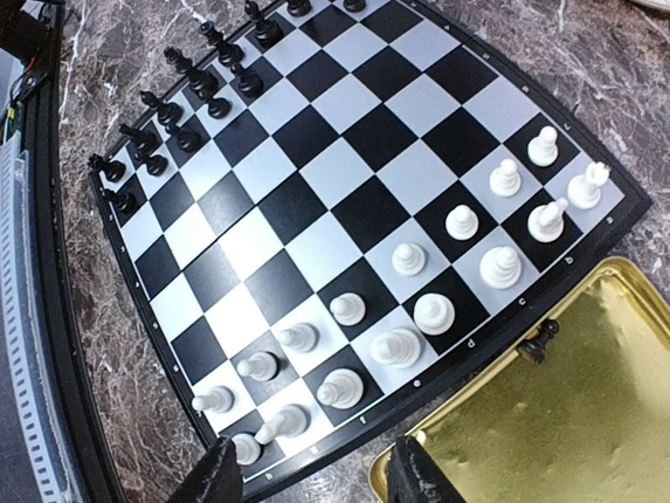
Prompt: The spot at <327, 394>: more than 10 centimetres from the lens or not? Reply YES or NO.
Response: YES

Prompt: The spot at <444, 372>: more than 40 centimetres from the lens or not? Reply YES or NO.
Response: NO

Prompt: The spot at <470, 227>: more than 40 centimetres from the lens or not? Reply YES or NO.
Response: NO

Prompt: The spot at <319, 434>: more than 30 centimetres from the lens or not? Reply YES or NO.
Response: NO

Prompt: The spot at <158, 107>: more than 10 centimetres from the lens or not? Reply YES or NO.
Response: YES

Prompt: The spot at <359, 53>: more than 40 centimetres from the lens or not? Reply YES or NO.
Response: NO

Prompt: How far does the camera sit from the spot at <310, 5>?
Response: 25.3 centimetres

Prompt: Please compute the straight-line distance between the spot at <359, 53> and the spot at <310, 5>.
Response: 6.6 centimetres

